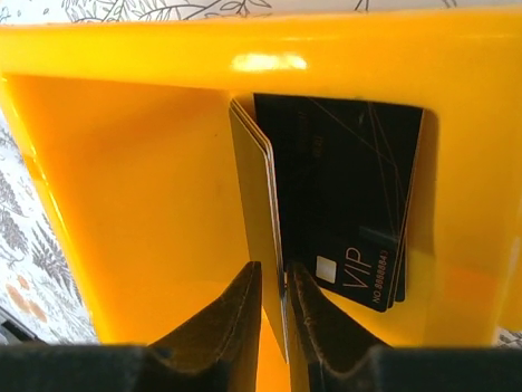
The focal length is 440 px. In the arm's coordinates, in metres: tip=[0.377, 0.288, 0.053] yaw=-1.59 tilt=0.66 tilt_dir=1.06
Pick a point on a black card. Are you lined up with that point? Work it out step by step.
Black card: at (345, 152)
Going straight down, the gripper lands at: (313, 232)
Error right in the picture ≈ 0.010 m
Error up in the picture ≈ 0.036 m
Picture right, in the arm's axes = (cos(yaw), sin(yaw)) = (cos(-1.59), sin(-1.59)) = (-0.019, -1.000)
Picture up, in the arm's axes = (-sin(yaw), cos(yaw)) = (1.000, -0.019)
Move = error right × picture right + error up × picture up = 0.010 × (-0.019, -1.000) + 0.036 × (1.000, -0.019) = (0.036, -0.011) m
New position = tip + move = (0.377, 0.288) + (0.036, -0.011) = (0.413, 0.277) m
Length of the move = √(0.036² + (-0.011)²) = 0.038 m
Lined up (within 0.02 m)? 0.038 ≥ 0.02, so no
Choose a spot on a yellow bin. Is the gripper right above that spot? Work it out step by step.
Yellow bin: at (116, 107)
Going straight down, the gripper lands at: (313, 232)
Error right in the picture ≈ -0.042 m
Error up in the picture ≈ 0.054 m
Picture right, in the arm's axes = (cos(yaw), sin(yaw)) = (cos(-1.59), sin(-1.59)) = (-0.019, -1.000)
Picture up, in the arm's axes = (-sin(yaw), cos(yaw)) = (1.000, -0.019)
Move = error right × picture right + error up × picture up = -0.042 × (-0.019, -1.000) + 0.054 × (1.000, -0.019) = (0.055, 0.041) m
New position = tip + move = (0.377, 0.288) + (0.055, 0.041) = (0.432, 0.329) m
Length of the move = √(0.055² + 0.041²) = 0.069 m
Lined up (within 0.02 m)? 0.069 ≥ 0.02, so no
